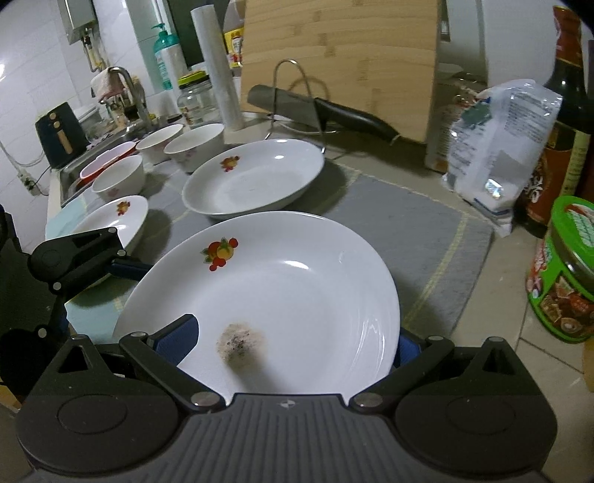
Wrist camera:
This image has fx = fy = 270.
depth reading for point x=477, y=243: 21.8 cm
measured distance point x=477, y=243 to point x=119, y=80: 106.1 cm
lens-to-point x=231, y=178 distance: 37.7 cm
